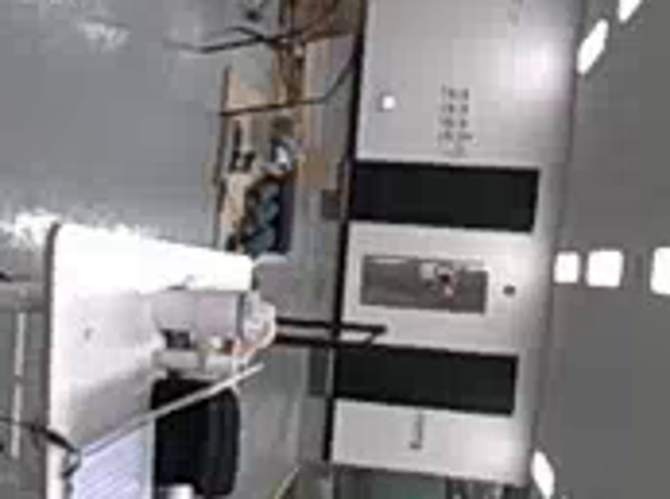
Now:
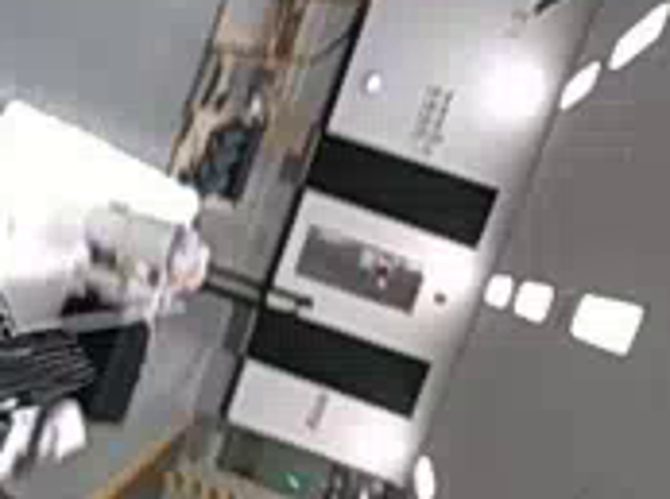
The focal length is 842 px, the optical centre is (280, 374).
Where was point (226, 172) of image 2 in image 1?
[270, 226]
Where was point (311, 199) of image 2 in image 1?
[357, 229]
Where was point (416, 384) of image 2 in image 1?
[509, 381]
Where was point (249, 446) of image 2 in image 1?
[360, 484]
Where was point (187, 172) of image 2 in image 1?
[234, 237]
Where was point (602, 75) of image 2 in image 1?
[612, 30]
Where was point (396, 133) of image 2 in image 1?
[424, 143]
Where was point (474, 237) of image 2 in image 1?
[527, 222]
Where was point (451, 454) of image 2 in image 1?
[562, 440]
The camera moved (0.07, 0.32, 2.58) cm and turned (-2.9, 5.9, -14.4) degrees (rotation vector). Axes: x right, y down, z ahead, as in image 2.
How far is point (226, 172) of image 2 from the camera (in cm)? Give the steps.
In image 1: (270, 226)
Lens distortion: small
Without the rotation = (270, 226) rotated by (2.9, -5.9, 14.4) degrees = (226, 173)
Parallax in y = 173 - 172 = 1 px, too small to triangulate
Depth by eye ≈ 538.2 cm
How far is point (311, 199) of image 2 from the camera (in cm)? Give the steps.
In image 1: (357, 229)
Lens distortion: small
Without the rotation = (357, 229) rotated by (2.9, -5.9, 14.4) degrees = (310, 199)
Parallax in x = 310 - 311 = -1 px, too small to triangulate
Depth by eye ≈ 949.0 cm
